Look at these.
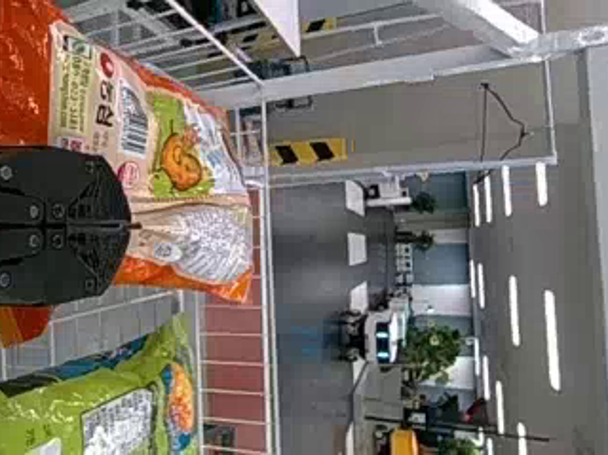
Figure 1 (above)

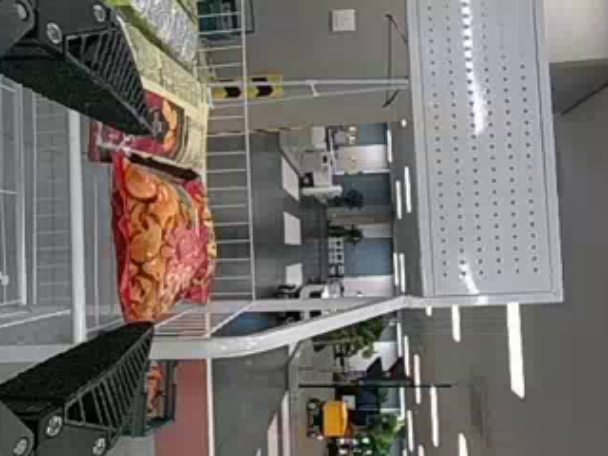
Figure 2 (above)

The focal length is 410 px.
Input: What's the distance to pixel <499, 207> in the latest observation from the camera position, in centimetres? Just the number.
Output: 58.2
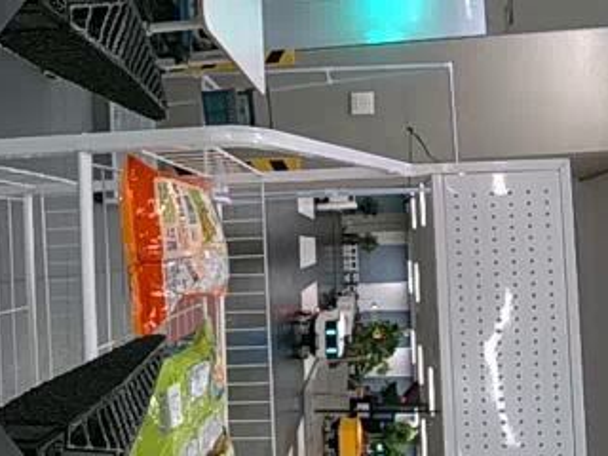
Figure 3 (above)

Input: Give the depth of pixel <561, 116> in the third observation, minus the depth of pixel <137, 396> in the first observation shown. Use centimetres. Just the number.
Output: 178.2
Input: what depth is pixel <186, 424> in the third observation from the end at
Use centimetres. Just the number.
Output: 30.4
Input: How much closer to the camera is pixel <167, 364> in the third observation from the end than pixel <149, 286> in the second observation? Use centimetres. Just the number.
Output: 8.7
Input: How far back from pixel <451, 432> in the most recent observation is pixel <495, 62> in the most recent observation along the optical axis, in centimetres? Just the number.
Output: 152.3
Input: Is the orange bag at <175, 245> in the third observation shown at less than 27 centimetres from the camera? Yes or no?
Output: No
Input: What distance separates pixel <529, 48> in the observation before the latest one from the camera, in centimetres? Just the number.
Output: 58.0
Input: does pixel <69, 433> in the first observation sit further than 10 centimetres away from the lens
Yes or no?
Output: Yes
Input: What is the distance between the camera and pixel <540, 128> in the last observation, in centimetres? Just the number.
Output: 205.0
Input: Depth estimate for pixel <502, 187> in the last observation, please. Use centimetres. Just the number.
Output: 56.0
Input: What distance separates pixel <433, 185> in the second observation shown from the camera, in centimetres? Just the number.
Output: 58.8
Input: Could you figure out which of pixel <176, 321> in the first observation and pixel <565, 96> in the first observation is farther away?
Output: pixel <565, 96> in the first observation
